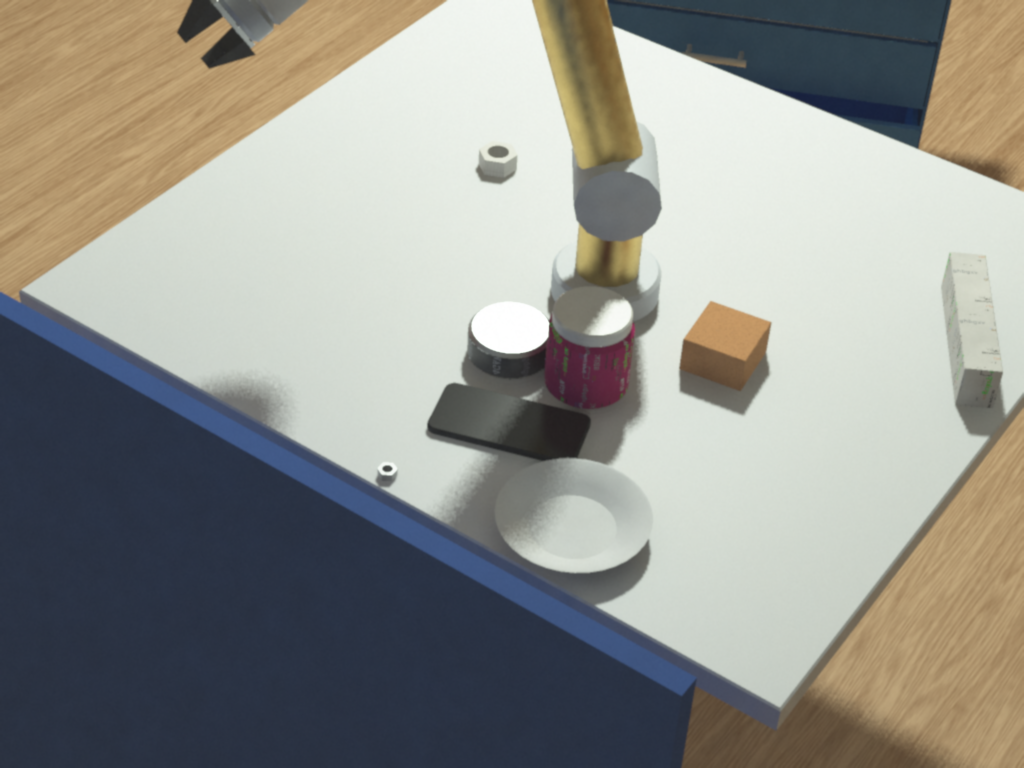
The estimated depth of the box at <725, 345> from the camera is 1.91 m.
The distance from the camera to the plate at <573, 515> is 1.78 m.
The z-distance from the camera to the surface at <1019, 437> is 2.88 m.
From the camera, the surface at <568, 151> is more distant than the surface at <454, 531> by 0.45 m.
Along the camera's viewing axis, the nut at <387, 468> is 1.81 m out.
The camera sees the phone at <508, 423> at a depth of 1.86 m.
